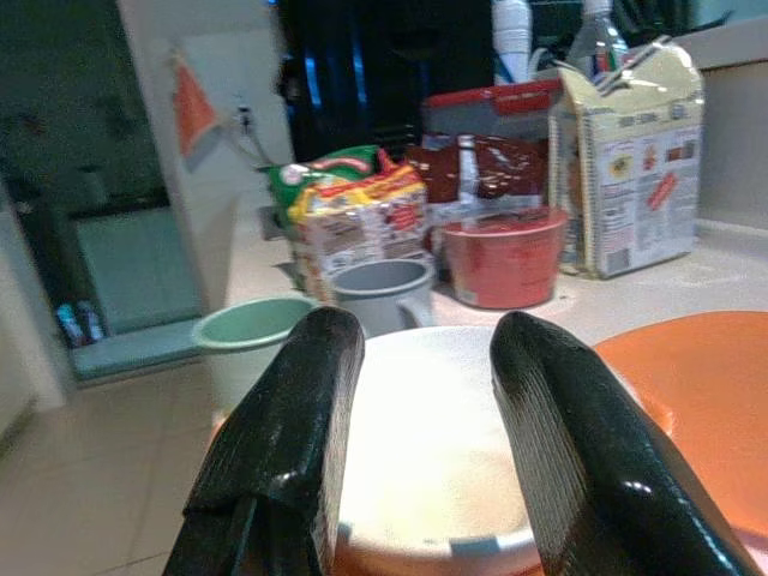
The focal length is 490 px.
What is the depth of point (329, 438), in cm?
6.4
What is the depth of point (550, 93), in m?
0.577
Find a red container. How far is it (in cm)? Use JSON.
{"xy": [502, 257], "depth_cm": 46.1}
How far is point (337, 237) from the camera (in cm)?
51.0
